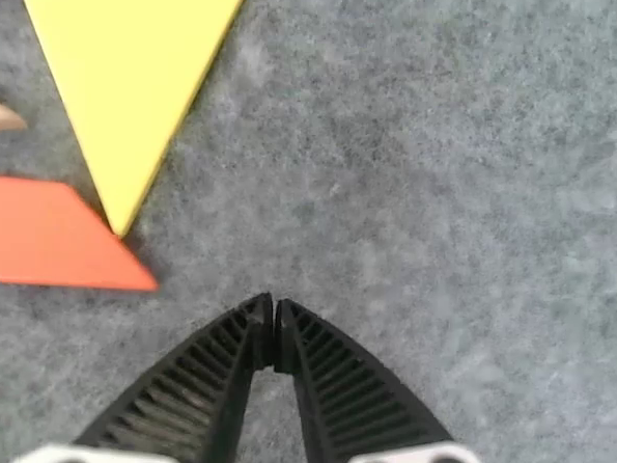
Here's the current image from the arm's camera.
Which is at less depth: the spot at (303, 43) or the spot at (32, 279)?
spot at (32, 279)

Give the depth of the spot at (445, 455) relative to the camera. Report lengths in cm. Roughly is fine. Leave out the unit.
8

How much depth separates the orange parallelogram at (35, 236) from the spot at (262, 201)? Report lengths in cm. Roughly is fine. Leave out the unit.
3

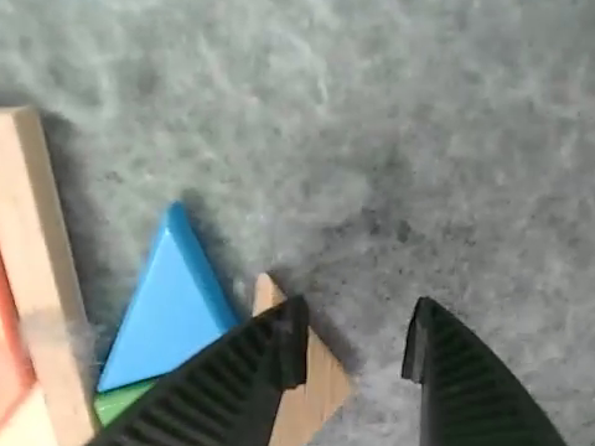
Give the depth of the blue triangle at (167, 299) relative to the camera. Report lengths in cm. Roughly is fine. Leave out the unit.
12

